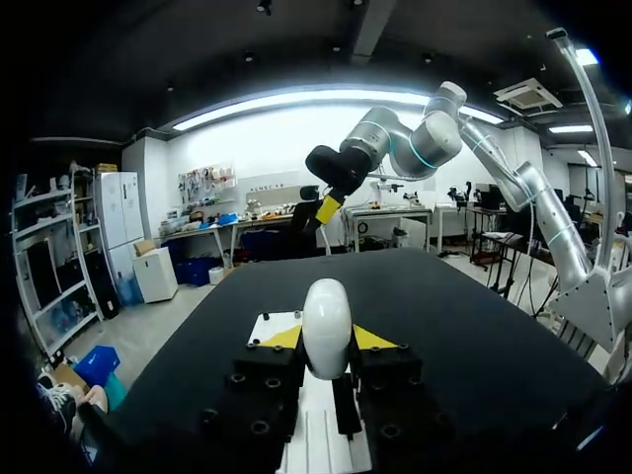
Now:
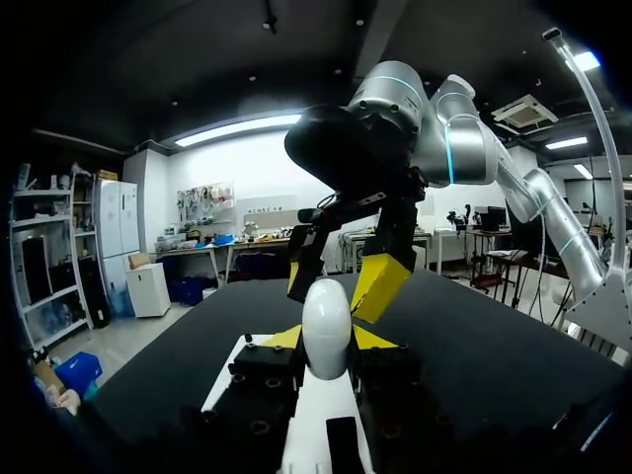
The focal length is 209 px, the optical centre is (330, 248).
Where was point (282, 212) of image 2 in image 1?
[284, 189]
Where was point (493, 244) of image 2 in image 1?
[493, 222]
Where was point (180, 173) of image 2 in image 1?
[179, 156]
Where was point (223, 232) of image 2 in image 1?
[226, 211]
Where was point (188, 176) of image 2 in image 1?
[187, 158]
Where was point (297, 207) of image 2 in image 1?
[299, 184]
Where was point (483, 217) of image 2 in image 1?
[483, 195]
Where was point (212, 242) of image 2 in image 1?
[216, 222]
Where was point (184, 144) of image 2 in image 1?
[182, 128]
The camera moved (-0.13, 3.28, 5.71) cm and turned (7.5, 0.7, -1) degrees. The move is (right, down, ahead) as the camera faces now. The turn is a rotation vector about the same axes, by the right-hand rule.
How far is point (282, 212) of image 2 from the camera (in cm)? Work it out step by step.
Match in image 1: (284, 189)
Lens distortion: small
With the camera's turn undone = (284, 189) rotated by (-7.5, -0.7, 1) degrees = (283, 217)
Disparity in y = 217 - 212 = 5 px, too small to triangulate
Depth ~ 298.5 cm
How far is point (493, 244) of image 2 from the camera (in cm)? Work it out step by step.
Match in image 1: (493, 222)
Lens distortion: too large to triangulate
Depth ~ 254.1 cm
